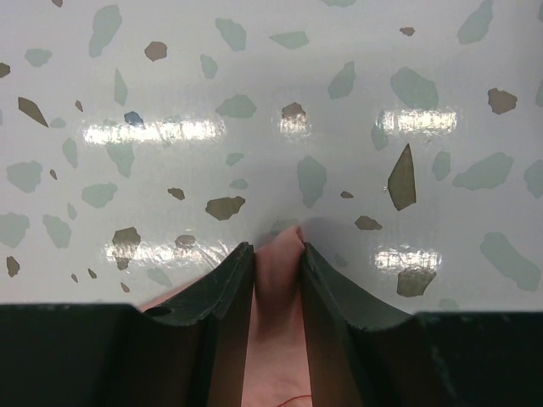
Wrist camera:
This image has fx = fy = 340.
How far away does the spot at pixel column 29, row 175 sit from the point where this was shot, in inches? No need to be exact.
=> The distance between the lens and the spot at pixel column 29, row 175 is 7 in.
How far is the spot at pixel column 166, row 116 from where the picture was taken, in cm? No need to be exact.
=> The distance from the camera to the spot at pixel column 166, row 116 is 15 cm.
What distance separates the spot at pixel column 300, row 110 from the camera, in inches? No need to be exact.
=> In this image, the depth of the spot at pixel column 300, row 110 is roughly 5 in.
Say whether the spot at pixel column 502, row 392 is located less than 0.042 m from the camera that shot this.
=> yes
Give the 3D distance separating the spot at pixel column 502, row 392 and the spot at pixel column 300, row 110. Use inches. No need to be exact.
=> Straight-line distance, the spot at pixel column 502, row 392 to the spot at pixel column 300, row 110: 5 in.
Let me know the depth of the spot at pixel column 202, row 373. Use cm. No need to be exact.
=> Relative to the camera, the spot at pixel column 202, row 373 sits at a depth of 6 cm.
